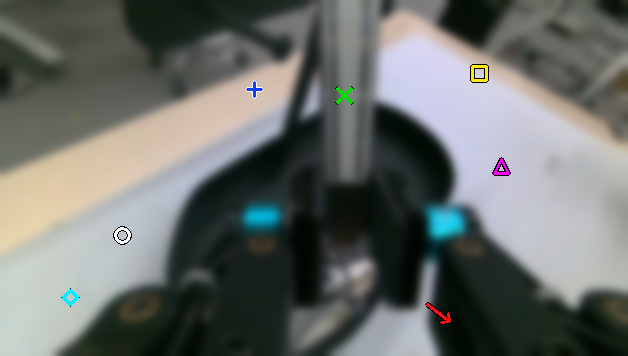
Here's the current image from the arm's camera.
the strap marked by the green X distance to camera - 3.1in
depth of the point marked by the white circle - 9.4in
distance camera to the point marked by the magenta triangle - 15.4in
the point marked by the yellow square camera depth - 21.0in
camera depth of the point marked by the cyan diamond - 8.1in
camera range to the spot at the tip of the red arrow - 2.7in
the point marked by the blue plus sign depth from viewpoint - 15.9in
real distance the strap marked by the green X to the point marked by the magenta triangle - 15.1in
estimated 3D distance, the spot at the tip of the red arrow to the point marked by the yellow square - 22.2in
